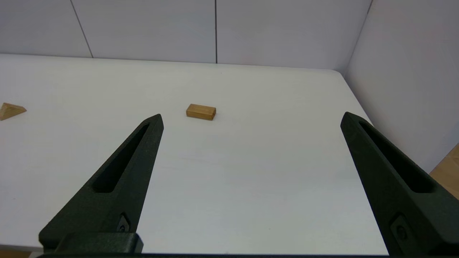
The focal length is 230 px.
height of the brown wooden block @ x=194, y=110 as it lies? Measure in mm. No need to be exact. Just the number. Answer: 16
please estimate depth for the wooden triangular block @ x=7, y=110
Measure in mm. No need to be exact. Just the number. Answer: 482
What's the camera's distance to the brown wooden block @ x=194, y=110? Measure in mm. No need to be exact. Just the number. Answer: 485
